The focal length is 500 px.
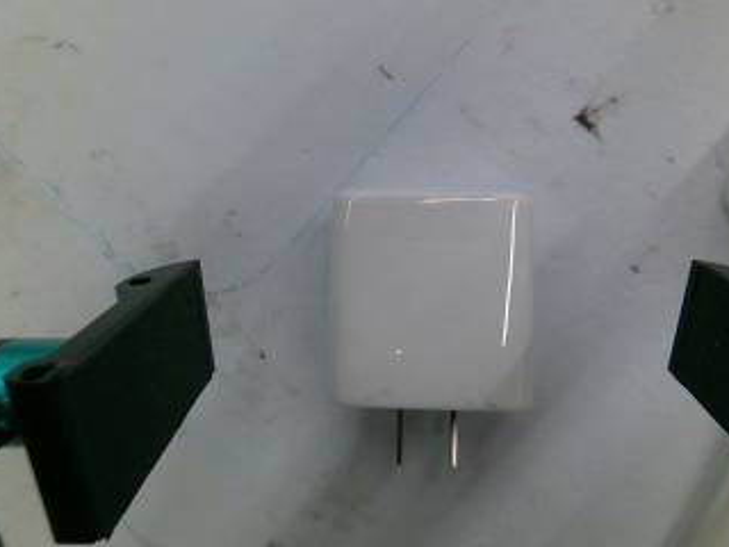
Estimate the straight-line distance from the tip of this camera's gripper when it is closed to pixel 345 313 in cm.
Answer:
2.3

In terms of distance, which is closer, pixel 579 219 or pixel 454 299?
pixel 454 299

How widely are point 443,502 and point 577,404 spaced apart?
0.04 m

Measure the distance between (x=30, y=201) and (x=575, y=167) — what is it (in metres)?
0.16

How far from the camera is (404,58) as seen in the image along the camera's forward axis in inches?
5.52

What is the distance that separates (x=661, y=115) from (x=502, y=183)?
0.05 meters

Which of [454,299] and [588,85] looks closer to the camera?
[454,299]

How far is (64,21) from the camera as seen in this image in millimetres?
152

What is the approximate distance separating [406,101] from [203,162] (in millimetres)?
60

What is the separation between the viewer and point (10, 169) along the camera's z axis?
15.0cm

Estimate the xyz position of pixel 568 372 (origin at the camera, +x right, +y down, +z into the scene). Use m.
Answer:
(0.055, 0.027, 0.129)

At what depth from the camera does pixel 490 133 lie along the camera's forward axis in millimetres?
136

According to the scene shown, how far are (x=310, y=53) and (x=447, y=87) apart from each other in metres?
0.04

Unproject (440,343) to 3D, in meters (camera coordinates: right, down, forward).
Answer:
(0.017, 0.016, 0.111)

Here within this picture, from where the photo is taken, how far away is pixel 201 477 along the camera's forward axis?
5.44 inches

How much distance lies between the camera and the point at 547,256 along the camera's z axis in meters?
0.13

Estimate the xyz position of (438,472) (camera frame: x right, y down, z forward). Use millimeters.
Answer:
(20, 53, 131)

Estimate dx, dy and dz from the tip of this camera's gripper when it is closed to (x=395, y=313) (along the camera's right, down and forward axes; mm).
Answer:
(-10, 7, 2)

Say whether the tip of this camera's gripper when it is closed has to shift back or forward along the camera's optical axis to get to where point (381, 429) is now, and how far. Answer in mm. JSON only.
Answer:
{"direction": "forward", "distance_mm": 23}

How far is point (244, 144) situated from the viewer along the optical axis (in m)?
0.14

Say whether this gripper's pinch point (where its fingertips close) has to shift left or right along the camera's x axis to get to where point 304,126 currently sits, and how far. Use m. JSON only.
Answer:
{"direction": "left", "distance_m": 0.034}

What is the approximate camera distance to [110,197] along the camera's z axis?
5.77 inches

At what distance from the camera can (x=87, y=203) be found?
0.482 feet

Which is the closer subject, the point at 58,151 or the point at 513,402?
the point at 513,402
